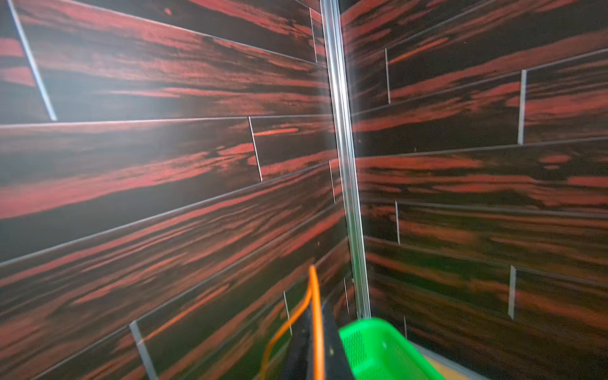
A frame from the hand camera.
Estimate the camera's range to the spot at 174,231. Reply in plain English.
The camera is 11.6 in from the spot at 174,231.

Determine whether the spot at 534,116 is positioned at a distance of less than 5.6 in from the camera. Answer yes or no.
No.

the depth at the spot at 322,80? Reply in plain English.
Approximately 21.0 in.

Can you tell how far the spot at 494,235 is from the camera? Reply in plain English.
Maybe 16.9 in.

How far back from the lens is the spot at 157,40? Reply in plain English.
Around 10.7 in.

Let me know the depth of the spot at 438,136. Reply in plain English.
Maybe 17.8 in.

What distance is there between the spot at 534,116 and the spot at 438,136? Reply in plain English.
It comes to 5.6 in.

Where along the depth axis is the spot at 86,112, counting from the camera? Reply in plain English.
9.0 in or so.

